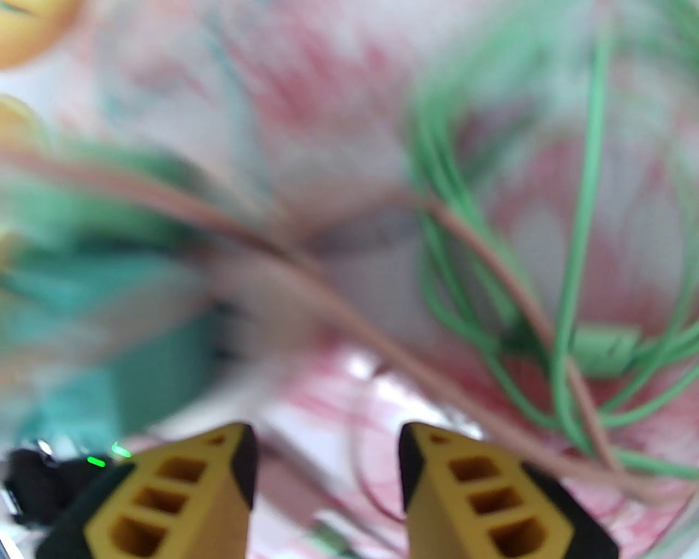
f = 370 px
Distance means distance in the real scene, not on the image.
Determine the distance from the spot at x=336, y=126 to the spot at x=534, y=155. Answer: about 6.5 centimeters
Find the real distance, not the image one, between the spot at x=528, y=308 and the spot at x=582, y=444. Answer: about 4.9 centimeters
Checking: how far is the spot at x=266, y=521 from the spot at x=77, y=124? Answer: about 34.0 centimeters
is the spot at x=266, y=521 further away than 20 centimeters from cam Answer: no
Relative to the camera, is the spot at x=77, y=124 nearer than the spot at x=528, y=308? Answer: no
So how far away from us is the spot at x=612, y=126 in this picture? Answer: about 7.0 centimeters
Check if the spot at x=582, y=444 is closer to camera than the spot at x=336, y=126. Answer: yes
